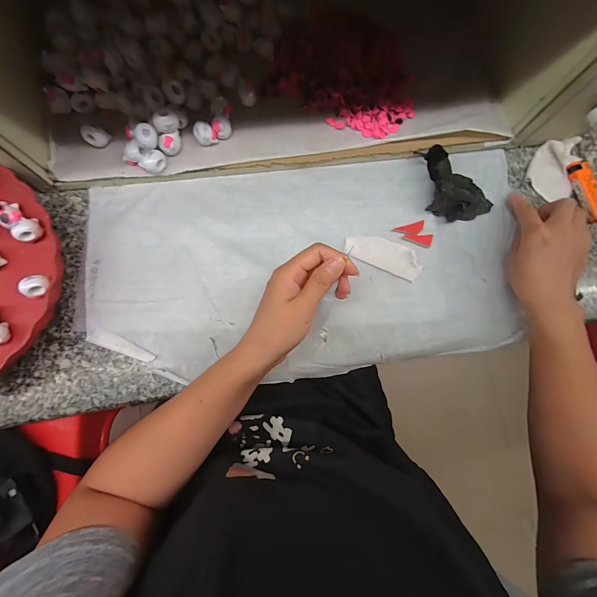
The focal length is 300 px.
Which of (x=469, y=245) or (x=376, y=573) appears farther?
(x=469, y=245)

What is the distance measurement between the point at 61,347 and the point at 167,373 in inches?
4.67

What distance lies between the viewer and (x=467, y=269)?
36.2 centimetres

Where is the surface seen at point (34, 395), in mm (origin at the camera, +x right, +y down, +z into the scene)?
(-274, 100, 312)

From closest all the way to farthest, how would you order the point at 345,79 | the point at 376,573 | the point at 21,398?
1. the point at 376,573
2. the point at 21,398
3. the point at 345,79

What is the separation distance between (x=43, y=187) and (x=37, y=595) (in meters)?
0.36

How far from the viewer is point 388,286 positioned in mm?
347

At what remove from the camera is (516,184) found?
0.38 meters

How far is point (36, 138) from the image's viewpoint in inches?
12.32

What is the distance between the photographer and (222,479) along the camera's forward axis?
10.03 inches

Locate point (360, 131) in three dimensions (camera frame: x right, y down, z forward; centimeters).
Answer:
(7.4, -20.1, 36.1)

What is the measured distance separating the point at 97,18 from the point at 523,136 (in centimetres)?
51.2

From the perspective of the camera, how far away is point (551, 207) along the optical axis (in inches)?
13.24

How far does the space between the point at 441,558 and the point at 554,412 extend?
213mm

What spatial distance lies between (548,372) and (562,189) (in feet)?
0.78

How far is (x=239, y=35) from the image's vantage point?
1.188 feet

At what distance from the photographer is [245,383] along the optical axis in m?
0.25

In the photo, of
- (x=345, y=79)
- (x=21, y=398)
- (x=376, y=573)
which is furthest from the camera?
(x=345, y=79)

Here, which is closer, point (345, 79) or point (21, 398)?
point (21, 398)

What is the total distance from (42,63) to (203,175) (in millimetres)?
200

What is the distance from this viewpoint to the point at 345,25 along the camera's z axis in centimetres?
37.1

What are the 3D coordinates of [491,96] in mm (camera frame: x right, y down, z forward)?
(240, -250, 372)

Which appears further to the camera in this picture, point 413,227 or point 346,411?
point 346,411
